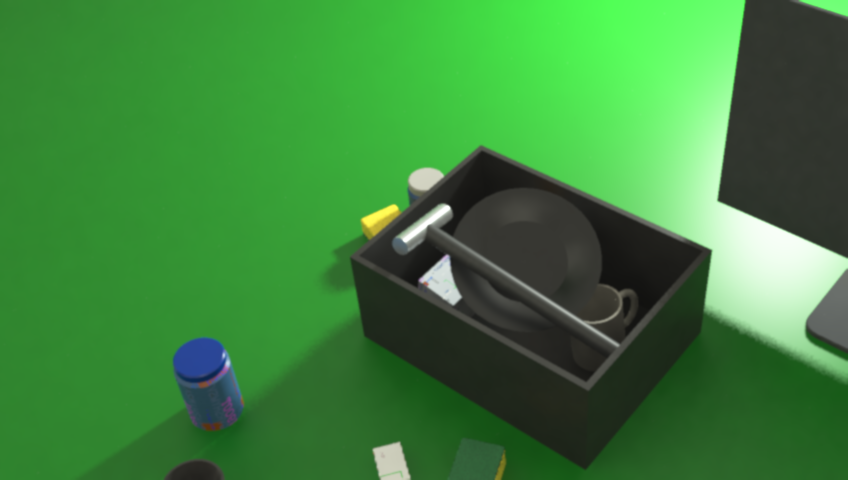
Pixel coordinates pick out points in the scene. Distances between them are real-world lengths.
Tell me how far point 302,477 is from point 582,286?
1.529 feet

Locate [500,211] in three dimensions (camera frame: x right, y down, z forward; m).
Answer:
(0.110, -0.041, 1.579)

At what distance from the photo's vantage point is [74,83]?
2214mm

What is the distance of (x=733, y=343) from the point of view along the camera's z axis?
1.596m

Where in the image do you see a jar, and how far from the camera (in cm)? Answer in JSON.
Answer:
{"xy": [207, 384], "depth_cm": 148.6}

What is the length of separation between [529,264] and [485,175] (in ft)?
0.723

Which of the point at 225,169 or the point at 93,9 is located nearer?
the point at 225,169

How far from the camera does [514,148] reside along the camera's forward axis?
195.4 cm

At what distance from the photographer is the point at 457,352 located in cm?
150.3

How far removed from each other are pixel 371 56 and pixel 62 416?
0.960 metres

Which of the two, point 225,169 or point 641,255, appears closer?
point 641,255

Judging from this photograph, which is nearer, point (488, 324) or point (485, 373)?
point (485, 373)

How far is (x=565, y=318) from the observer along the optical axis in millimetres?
1467

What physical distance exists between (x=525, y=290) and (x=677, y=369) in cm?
26.5

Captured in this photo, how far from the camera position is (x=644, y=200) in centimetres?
182.9

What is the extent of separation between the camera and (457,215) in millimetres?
1715

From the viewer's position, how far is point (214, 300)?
5.721 feet

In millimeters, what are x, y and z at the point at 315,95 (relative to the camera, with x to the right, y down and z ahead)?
(-209, -278, 2117)
